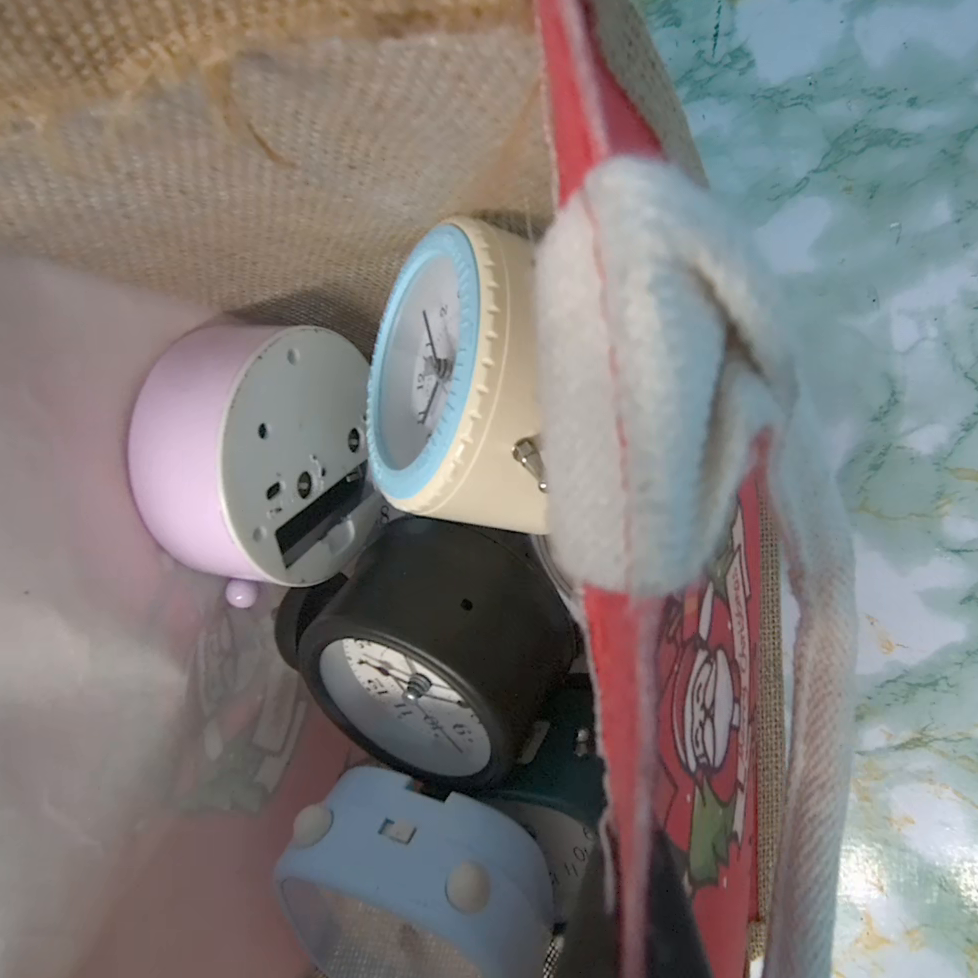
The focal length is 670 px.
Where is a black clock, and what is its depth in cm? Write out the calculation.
Location: (429, 645)
Edges: (370, 545), (515, 761)
Apparent size = √((515 - 370)² + (761 - 545)²) = 260 px
Physical size ≈ 8.6 cm
Depth = focal length · physical size / apparent size = 670 · 8.6 / 260 = 22.2 cm
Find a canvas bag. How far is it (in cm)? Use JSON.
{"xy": [202, 103], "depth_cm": 11.0}
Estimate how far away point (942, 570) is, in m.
0.275
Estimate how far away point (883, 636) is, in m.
0.281
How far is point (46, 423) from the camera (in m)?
0.177
